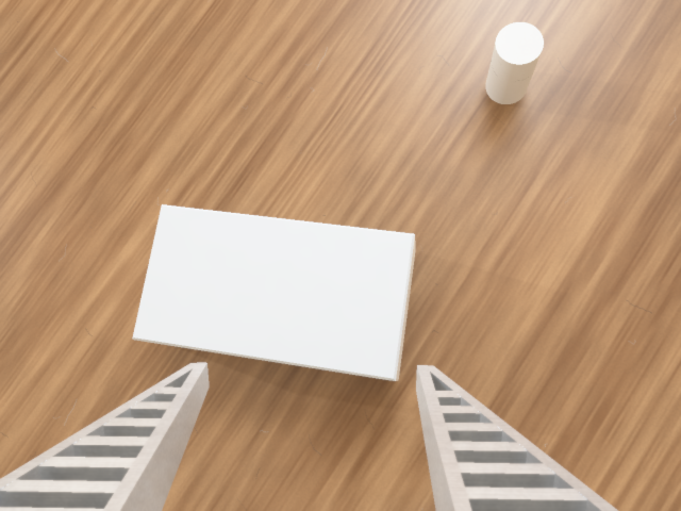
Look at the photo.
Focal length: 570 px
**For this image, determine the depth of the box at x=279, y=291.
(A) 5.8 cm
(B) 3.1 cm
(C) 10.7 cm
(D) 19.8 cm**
D

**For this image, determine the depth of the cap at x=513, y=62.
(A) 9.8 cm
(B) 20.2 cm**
B

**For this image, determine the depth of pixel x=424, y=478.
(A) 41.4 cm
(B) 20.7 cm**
B

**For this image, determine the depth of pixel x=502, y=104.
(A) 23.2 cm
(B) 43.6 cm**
A

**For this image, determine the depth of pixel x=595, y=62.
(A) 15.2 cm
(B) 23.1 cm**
B

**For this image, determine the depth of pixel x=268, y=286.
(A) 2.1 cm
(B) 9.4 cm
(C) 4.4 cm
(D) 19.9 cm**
D

